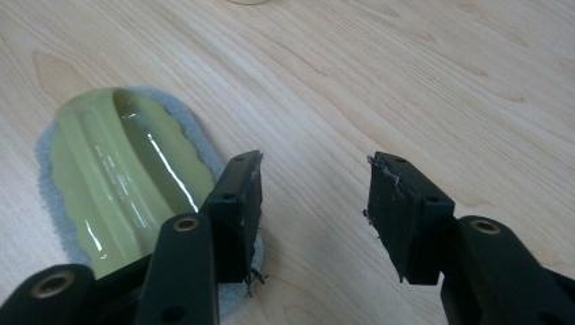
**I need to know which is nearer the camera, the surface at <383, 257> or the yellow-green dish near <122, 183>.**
the yellow-green dish near <122, 183>

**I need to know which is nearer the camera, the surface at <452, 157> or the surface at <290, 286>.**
the surface at <290, 286>

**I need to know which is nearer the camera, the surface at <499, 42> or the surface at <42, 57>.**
the surface at <42, 57>

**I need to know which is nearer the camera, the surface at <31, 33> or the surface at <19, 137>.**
the surface at <19, 137>

